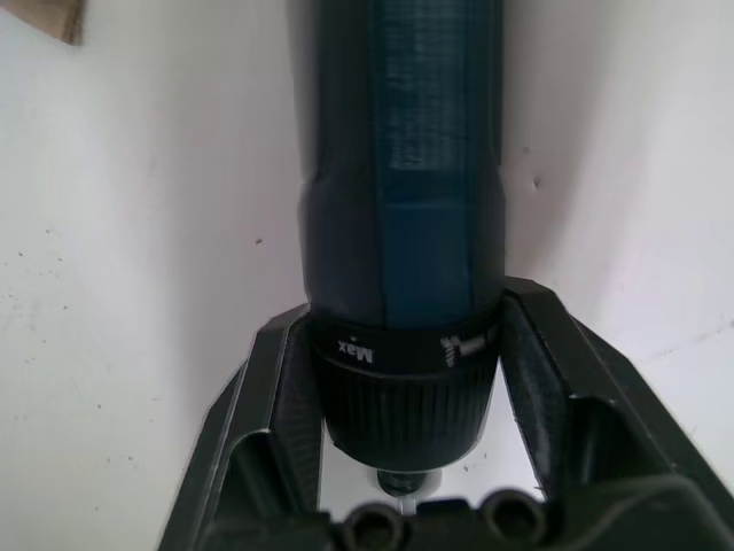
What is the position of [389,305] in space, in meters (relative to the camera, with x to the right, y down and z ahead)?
(0.003, 0.005, 0.072)

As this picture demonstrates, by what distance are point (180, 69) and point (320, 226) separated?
0.196ft

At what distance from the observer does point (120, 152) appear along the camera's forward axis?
113 mm

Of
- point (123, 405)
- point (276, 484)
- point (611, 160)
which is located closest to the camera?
point (276, 484)

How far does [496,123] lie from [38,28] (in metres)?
0.11

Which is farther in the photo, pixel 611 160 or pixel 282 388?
pixel 611 160

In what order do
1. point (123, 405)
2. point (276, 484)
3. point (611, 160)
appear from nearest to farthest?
point (276, 484) < point (611, 160) < point (123, 405)

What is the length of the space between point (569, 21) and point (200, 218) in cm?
9.3

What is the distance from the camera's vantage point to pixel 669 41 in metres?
0.08

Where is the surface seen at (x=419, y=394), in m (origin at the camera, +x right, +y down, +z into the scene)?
(0.008, 0.020, 0.076)

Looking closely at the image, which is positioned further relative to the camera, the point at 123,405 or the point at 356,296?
the point at 123,405

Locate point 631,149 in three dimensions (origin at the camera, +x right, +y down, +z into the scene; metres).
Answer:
(0.053, -0.026, 0.089)

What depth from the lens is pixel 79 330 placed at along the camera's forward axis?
14.0 centimetres

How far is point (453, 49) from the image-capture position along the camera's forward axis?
0.06 metres

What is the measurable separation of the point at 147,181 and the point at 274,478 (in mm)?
85

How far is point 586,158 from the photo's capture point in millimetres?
92

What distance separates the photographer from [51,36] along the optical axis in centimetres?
10.6

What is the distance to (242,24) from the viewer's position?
0.09m

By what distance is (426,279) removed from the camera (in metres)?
0.07

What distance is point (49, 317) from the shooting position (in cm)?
14.1

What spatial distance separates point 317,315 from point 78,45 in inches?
3.58

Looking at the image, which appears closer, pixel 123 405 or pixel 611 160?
pixel 611 160

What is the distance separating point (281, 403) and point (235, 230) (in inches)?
2.32
